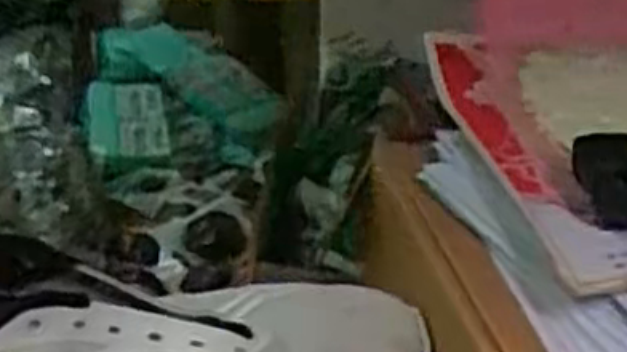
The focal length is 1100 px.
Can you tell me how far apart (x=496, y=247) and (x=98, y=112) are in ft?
3.490

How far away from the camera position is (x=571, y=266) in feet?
1.476

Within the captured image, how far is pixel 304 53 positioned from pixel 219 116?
0.149m

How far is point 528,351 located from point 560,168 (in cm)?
10.0

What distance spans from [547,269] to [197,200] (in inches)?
34.91

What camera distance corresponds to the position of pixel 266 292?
0.509 metres

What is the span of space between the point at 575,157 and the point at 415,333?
0.354 feet

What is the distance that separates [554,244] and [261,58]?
3.669 feet

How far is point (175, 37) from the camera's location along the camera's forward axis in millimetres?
1536

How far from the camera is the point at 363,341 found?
47.8cm

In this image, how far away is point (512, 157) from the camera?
51.8cm

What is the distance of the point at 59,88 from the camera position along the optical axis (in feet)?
4.631

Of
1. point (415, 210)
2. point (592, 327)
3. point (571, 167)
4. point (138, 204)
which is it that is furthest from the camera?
point (138, 204)

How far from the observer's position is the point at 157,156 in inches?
54.29

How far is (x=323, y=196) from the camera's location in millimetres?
868

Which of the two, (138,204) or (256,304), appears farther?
(138,204)

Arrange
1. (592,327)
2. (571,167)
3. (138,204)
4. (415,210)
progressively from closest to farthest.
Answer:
(592,327) < (571,167) < (415,210) < (138,204)

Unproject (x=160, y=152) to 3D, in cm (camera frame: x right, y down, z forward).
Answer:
(-18.7, -2.8, 138.5)

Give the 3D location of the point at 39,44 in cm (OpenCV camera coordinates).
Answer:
(-36.5, -17.6, 152.7)

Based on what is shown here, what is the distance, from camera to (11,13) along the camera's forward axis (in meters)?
1.594

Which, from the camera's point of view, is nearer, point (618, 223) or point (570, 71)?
point (618, 223)

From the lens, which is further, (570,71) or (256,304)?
(570,71)

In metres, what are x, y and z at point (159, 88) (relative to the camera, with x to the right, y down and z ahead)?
(-0.207, -0.117, 1.520)
